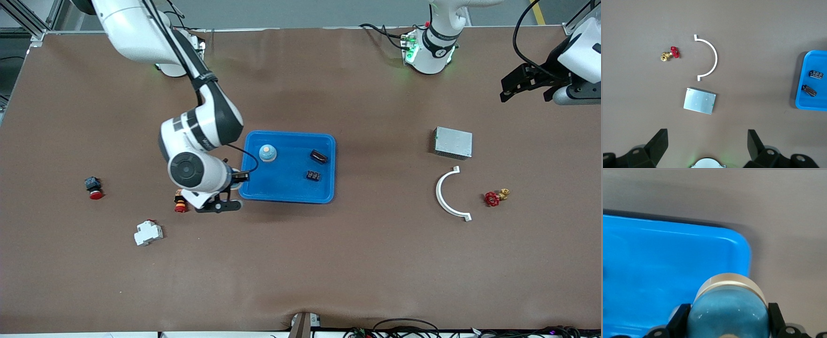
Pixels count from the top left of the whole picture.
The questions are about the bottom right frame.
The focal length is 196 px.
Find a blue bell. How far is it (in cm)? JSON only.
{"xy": [728, 315], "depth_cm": 12.1}
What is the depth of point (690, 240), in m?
0.280
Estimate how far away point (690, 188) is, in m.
0.256
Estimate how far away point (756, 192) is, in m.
0.255
